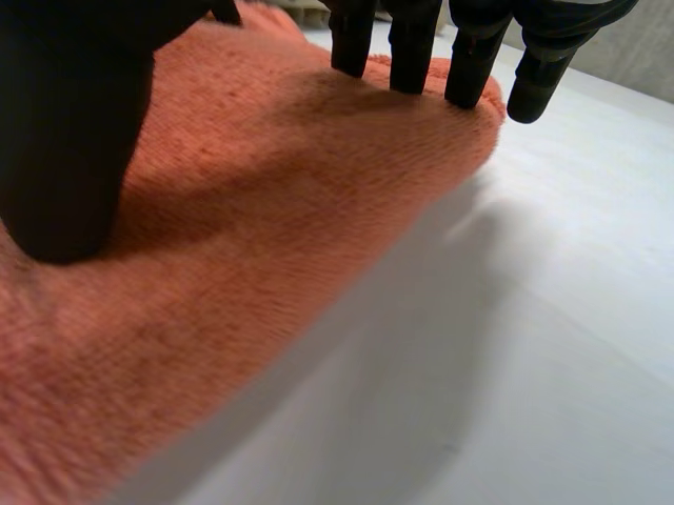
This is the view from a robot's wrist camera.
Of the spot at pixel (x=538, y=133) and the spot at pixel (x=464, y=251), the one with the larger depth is the spot at pixel (x=538, y=133).
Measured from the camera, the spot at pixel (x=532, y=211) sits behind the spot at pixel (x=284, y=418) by 0.099 meters.
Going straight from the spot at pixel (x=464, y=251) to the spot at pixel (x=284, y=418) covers 0.101 meters.
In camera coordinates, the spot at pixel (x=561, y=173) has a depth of 0.253 meters.
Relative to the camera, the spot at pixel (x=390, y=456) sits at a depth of 0.101 meters.
